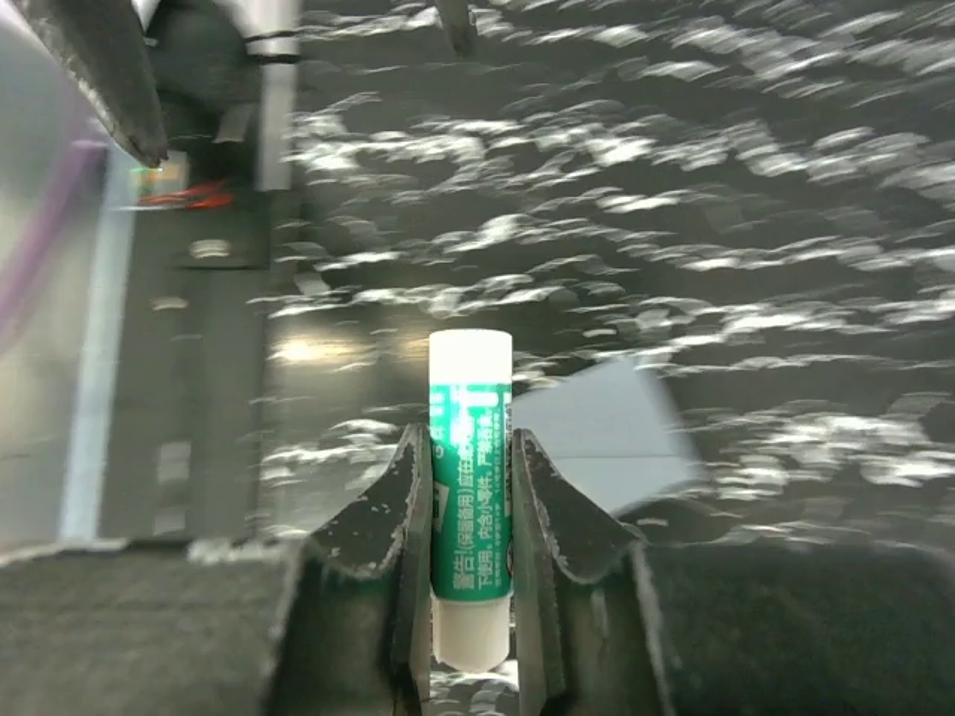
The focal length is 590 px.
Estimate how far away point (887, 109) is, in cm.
55.5
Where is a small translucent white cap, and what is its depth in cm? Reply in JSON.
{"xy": [472, 630], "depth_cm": 12.2}
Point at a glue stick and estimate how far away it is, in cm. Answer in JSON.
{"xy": [469, 361], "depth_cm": 13.2}
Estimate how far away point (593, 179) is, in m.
0.513
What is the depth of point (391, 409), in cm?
45.4
